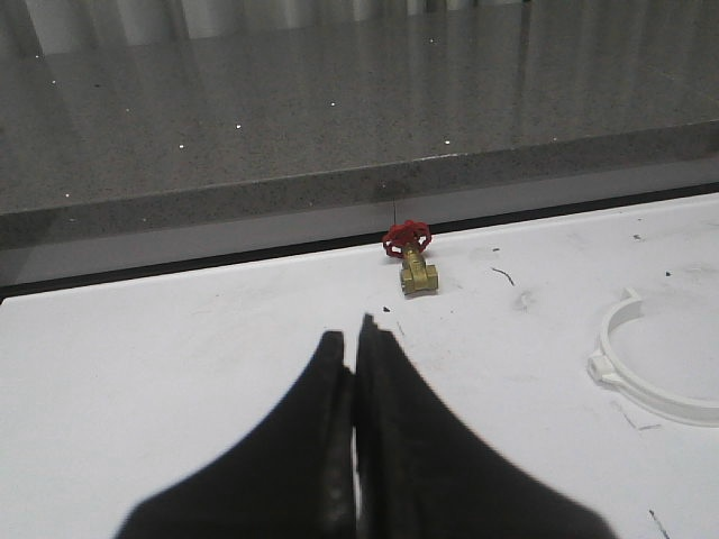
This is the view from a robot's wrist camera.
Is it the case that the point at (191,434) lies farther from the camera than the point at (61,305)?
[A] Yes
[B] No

[B]

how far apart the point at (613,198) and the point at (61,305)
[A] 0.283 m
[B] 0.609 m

[B]

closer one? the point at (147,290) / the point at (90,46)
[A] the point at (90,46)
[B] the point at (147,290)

[B]

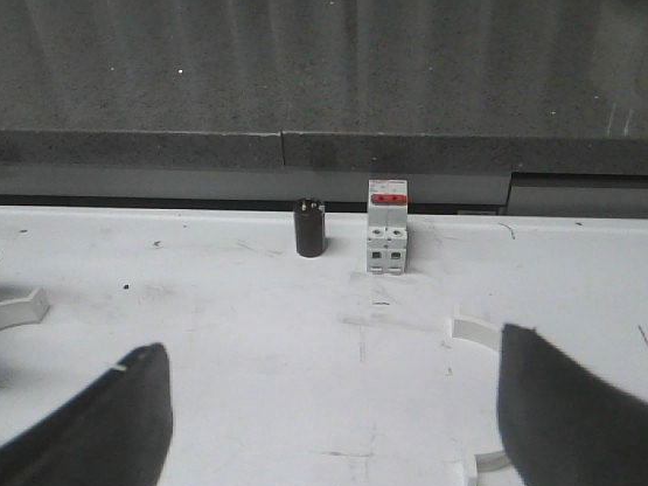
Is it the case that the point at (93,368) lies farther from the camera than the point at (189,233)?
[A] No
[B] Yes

[A]

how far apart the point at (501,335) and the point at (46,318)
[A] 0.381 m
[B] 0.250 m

[A]

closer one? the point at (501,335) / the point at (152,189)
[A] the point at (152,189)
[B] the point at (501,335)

[B]

